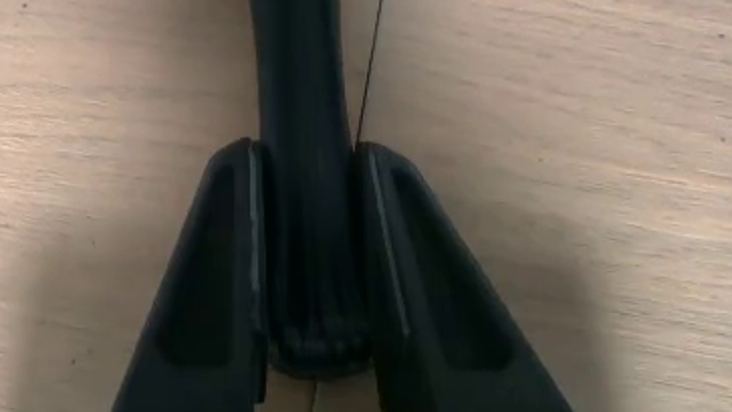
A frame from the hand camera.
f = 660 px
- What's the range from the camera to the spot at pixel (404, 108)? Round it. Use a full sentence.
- The distance from the camera to the spot at pixel (404, 108) comes out to 14 centimeters.
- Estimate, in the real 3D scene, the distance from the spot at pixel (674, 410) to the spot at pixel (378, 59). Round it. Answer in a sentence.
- A string stretched from the spot at pixel (674, 410) to the spot at pixel (378, 59) would measure 9 centimeters.
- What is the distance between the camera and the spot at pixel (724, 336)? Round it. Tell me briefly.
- The spot at pixel (724, 336) sits 13 centimeters from the camera.
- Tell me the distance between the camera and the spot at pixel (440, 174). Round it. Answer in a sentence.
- The z-distance from the camera to the spot at pixel (440, 174) is 14 centimeters.
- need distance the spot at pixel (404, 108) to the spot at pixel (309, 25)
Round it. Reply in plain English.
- Straight-line distance, the spot at pixel (404, 108) to the spot at pixel (309, 25): 3 centimeters.
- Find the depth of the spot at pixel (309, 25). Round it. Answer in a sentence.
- From where the picture was taken, the spot at pixel (309, 25) is about 13 centimeters away.
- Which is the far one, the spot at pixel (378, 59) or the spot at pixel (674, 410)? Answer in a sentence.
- Of the spot at pixel (378, 59) and the spot at pixel (674, 410), the one farther from the camera is the spot at pixel (378, 59).
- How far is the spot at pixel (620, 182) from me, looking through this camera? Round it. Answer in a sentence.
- Looking through the camera, the spot at pixel (620, 182) is about 14 centimeters away.
